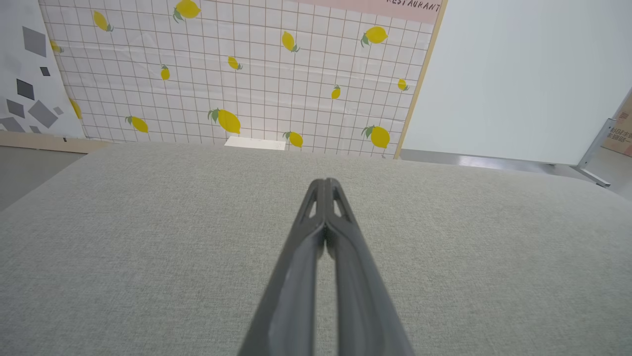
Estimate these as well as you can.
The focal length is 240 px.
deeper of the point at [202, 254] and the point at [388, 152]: The point at [388, 152].
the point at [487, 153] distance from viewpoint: 122 centimetres.
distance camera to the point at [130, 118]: 90 centimetres.
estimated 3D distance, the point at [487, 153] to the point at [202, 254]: 142 centimetres.
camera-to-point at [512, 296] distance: 23 centimetres.
